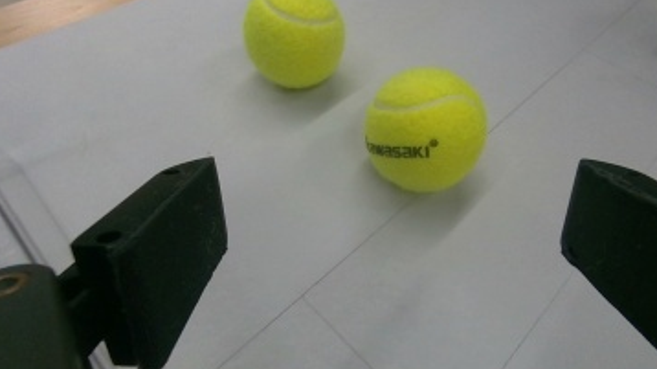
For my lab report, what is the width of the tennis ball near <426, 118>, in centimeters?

6.0 cm

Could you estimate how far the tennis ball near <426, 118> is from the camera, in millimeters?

189 mm

